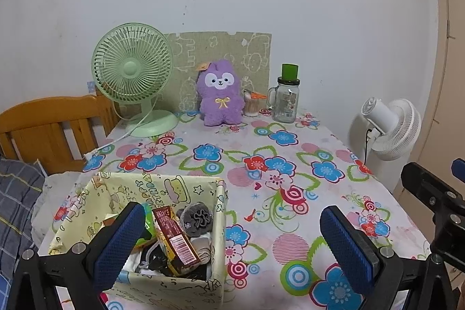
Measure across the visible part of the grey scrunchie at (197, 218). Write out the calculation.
Physical size ≈ 4.2 cm
Edges: (189, 203), (202, 235)
Apparent size = √((202 − 189)² + (235 − 203)²) = 35 px
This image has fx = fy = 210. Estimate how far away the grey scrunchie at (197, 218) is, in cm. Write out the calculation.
Depth = focal length × physical size / apparent size = 210 × 4.2 / 35 = 25.2 cm
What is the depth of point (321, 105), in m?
0.812
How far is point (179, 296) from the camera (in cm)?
15.9
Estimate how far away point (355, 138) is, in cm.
92.3
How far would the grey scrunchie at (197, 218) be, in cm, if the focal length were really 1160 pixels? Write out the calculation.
Depth = focal length × physical size / apparent size = 1160 × 4.2 / 35 = 139.2 cm
